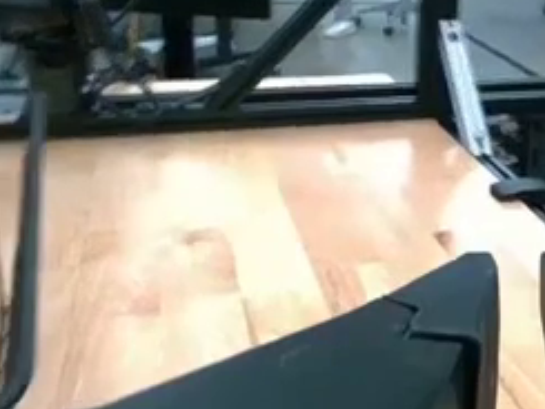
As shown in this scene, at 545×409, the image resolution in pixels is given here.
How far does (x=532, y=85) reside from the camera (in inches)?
31.82

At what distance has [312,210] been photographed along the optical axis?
56.6 centimetres

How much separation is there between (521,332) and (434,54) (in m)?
0.40

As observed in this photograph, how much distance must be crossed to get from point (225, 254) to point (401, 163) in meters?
0.21

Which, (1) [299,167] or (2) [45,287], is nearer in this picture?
(2) [45,287]

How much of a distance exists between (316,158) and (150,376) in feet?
1.02

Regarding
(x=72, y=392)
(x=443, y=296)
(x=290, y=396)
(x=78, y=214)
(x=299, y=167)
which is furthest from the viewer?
(x=299, y=167)

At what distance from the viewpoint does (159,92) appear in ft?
2.55

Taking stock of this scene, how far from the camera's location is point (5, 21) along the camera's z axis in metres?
0.68

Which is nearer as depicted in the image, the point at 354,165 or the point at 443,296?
the point at 443,296

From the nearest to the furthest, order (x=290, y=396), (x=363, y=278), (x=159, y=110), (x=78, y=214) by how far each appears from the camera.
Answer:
(x=290, y=396), (x=363, y=278), (x=78, y=214), (x=159, y=110)

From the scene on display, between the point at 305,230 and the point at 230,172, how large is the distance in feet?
0.42

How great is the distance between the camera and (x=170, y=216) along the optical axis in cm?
56.2

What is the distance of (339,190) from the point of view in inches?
23.62

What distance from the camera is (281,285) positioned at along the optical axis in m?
0.47

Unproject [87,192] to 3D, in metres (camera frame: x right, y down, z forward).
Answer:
(-0.138, -0.011, 0.607)

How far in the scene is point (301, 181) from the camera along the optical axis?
2.021 feet

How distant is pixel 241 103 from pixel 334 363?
0.70m

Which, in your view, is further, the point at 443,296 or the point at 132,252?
the point at 132,252

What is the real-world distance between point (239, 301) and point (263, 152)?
0.24 meters

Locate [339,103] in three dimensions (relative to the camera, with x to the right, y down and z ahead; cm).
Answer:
(7.0, -10.5, 74.9)

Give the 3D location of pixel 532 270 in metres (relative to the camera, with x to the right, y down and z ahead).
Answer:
(0.175, 0.046, 0.470)

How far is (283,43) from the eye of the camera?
71.0cm
